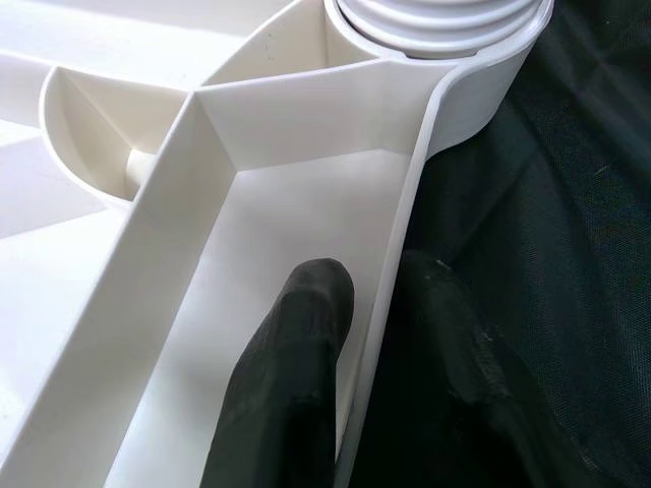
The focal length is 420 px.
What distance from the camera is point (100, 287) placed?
0.312 ft

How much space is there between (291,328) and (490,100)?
99 mm

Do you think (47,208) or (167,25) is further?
(167,25)

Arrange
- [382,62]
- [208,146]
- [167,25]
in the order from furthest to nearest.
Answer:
1. [167,25]
2. [208,146]
3. [382,62]

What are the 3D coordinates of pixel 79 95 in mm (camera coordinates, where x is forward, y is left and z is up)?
(133, 84, 50)

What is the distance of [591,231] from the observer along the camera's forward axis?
126 millimetres

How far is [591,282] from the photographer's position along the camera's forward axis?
0.119m

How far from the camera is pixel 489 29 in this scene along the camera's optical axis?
0.104 m

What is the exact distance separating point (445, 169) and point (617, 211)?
0.185 feet

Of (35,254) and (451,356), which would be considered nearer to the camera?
(451,356)

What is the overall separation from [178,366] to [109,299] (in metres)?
0.033

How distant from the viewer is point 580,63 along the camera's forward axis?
0.503ft

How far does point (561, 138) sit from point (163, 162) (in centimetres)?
13.0

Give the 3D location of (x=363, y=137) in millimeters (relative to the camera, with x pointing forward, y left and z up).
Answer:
(138, -11, 37)

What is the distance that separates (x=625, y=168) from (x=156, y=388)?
0.553 feet

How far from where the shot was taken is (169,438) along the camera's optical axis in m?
0.111

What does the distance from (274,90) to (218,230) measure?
5.1 centimetres

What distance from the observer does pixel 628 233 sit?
0.124 metres

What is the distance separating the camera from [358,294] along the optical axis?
110 millimetres

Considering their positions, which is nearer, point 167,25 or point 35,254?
point 35,254

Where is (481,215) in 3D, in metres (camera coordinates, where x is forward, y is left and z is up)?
(0.127, -0.047, 0.010)

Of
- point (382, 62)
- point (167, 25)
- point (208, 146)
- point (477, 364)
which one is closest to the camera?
point (477, 364)

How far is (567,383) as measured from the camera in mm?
105
